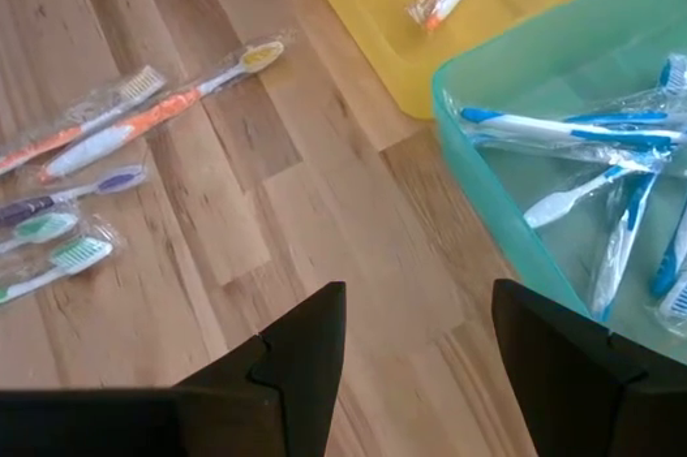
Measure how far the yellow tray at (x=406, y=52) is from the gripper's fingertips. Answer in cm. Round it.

23 centimetres

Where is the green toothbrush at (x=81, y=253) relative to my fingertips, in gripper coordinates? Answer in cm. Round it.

Left by 19 centimetres, down by 5 centimetres, forward by 13 centimetres

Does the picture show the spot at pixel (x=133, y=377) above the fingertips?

No

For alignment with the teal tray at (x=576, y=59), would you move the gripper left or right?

Right

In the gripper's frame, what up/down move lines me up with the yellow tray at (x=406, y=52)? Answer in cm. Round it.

Up by 6 centimetres

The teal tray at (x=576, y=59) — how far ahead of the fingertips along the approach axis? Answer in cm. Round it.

20 centimetres

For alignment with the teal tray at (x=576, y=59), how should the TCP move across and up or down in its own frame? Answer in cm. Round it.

Right by 11 centimetres, up by 6 centimetres

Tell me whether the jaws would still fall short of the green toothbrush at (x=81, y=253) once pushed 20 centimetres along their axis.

No

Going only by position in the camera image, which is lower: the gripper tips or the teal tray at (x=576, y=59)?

The gripper tips

